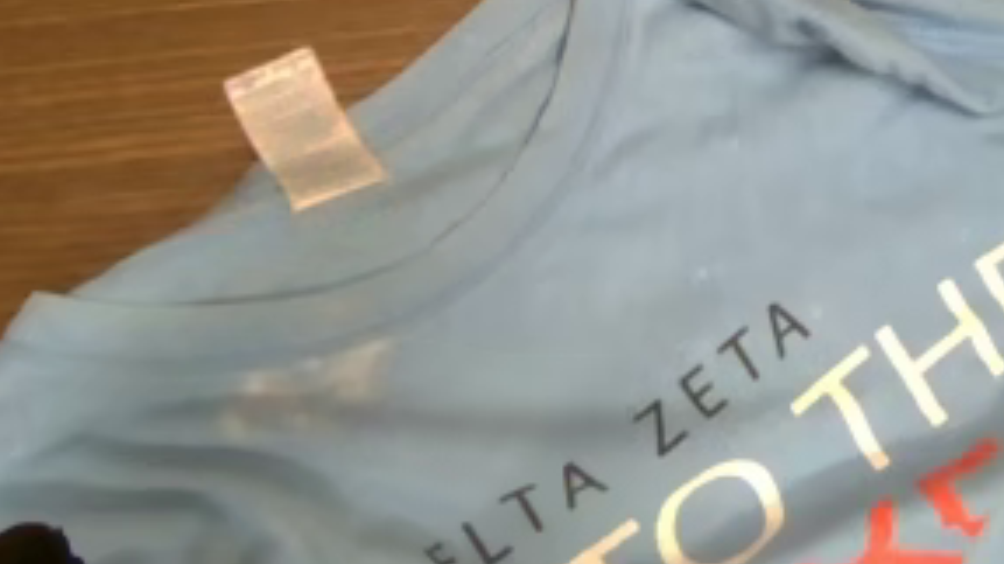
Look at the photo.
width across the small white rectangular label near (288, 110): 2.6cm
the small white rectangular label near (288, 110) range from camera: 32.4cm
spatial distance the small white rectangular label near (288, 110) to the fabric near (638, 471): 14.2cm
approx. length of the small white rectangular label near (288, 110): 4.4cm
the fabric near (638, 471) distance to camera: 31.9cm
